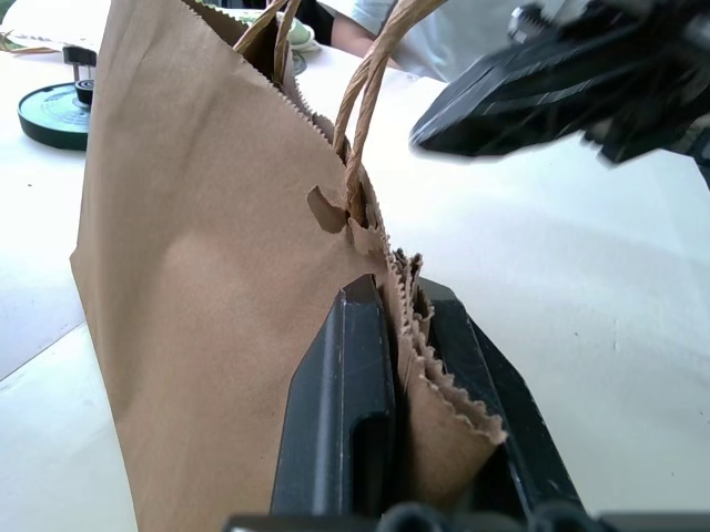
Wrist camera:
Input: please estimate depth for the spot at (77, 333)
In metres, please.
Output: Its depth is about 0.220 metres.
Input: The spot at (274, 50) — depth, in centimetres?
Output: It's 13.3 centimetres away.
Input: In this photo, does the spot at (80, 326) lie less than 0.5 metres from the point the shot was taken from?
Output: Yep.
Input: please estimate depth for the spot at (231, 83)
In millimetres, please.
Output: Maybe 123 millimetres.
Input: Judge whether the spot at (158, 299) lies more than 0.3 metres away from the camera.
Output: Nope.
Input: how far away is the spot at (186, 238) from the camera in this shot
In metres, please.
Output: Approximately 0.138 metres.
